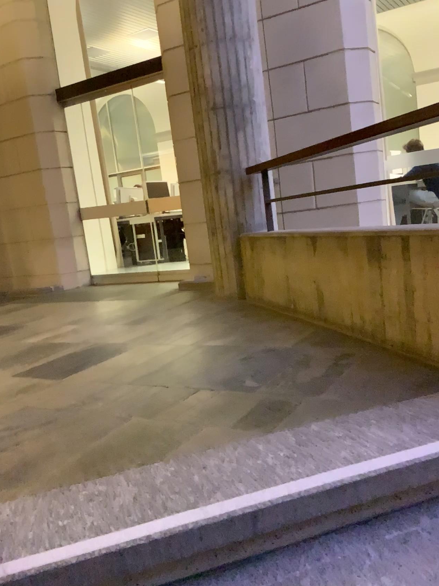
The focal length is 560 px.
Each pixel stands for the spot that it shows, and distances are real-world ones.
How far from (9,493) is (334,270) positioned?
72.2 inches

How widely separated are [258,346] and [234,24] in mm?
2349

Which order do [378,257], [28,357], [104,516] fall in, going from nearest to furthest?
[104,516] → [378,257] → [28,357]

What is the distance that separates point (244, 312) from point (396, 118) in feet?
5.67

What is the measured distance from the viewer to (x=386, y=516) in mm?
1418

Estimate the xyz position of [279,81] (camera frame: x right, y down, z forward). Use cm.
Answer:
(49, -173, 457)

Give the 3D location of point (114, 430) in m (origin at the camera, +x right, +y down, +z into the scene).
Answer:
(-0.35, 0.45, 1.84)

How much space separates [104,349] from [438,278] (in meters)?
1.79

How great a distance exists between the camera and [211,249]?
169 inches

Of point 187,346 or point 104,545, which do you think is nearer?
point 104,545

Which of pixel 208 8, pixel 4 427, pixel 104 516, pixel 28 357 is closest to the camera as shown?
pixel 104 516

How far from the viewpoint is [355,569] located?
1240mm

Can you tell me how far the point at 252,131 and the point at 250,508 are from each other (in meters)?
3.08

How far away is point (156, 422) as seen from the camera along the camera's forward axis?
6.12ft

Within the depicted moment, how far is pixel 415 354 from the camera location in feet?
7.28

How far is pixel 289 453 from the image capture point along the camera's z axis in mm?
1511

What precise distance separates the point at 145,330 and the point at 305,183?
1902 millimetres

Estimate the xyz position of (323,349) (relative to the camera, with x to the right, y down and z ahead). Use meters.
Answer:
(0.47, 0.25, 2.52)

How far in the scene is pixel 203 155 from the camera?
4.08m

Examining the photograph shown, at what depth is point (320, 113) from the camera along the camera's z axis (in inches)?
175

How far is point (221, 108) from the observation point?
12.8 feet

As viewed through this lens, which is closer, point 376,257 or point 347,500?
point 347,500

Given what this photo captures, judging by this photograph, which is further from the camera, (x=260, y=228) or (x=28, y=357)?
(x=260, y=228)
